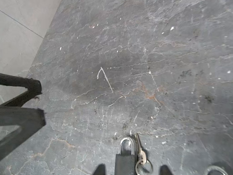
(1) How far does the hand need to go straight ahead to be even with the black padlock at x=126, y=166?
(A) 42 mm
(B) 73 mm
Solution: B
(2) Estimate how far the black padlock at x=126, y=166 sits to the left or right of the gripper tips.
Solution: 7 mm to the left
